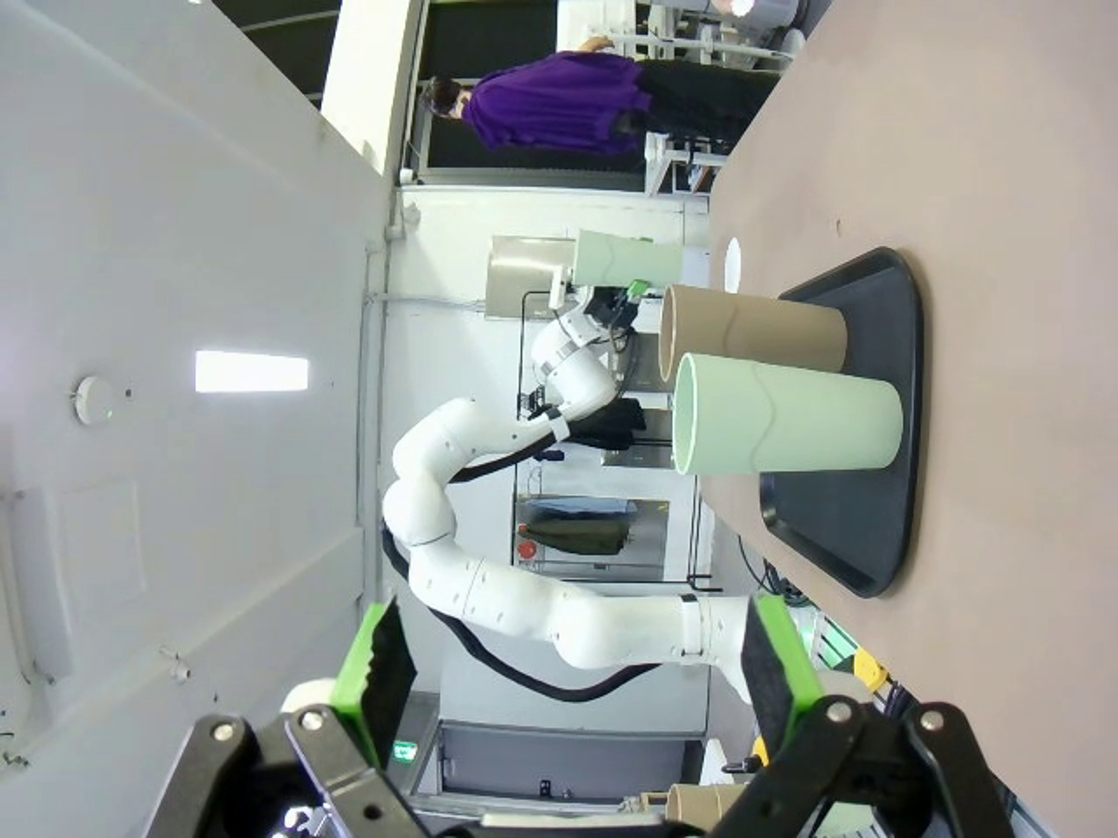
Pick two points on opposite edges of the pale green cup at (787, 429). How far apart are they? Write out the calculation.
Real size ~ 7.1 cm
Opposite edges: (787, 367), (787, 470)
Size in the image = 470 - 367 = 103 px
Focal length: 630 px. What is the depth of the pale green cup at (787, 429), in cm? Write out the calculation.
Depth = focal length * real size / size in the image = 630 * 7.1 / 103 = 43.4 cm
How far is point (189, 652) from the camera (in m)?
2.180
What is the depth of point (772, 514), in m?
0.684
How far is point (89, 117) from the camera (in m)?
1.426
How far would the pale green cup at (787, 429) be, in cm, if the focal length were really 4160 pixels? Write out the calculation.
Depth = focal length * real size / size in the image = 4160 * 7.1 / 103 = 286.8 cm
